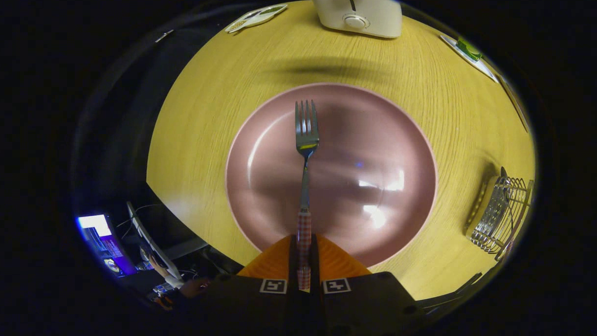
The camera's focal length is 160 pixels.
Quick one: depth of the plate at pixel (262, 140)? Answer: Approx. 16.6 cm
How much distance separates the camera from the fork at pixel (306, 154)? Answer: Approx. 14.9 cm
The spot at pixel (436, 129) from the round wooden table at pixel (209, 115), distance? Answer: Approx. 31.6 cm
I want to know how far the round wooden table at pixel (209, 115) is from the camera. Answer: Approx. 22.1 cm
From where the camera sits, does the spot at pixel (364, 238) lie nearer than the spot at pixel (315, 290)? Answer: No
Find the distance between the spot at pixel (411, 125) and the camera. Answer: Approx. 11.5 cm
